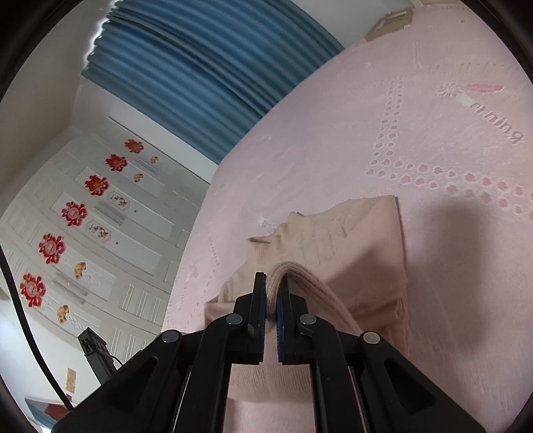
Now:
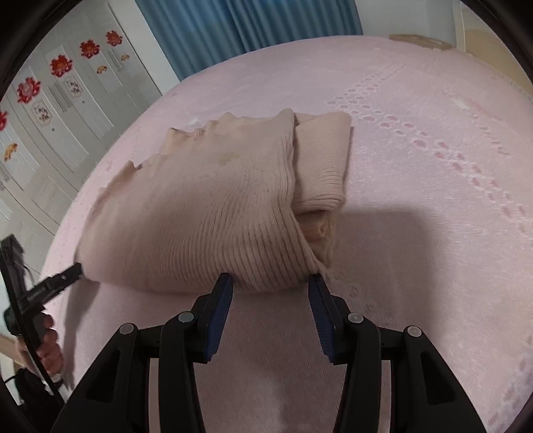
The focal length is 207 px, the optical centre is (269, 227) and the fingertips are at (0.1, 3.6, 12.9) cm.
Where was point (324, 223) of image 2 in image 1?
[399, 307]
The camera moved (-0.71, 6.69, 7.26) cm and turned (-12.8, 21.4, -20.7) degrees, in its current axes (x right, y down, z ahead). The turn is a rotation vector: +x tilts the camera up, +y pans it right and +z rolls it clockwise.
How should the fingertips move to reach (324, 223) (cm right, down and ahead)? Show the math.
Match in image 1: (399, 307)
Lens distortion: too large to triangulate
Depth ≈ 14.2 cm
Right of the camera = (x - centre x) × depth / focal length = (324 - 269) × 14.2 / 207 = 3.8 cm
Down from the camera = (y - centre y) × depth / focal length = (223 - 227) × 14.2 / 207 = -0.3 cm
From the fingertips = (right, down, depth) - fingertips = (3.8, -0.3, 14.2) - (0.1, 3.6, 12.9) = (3.7, -3.9, 1.3) cm
Would closing now pinch that exact spot? no
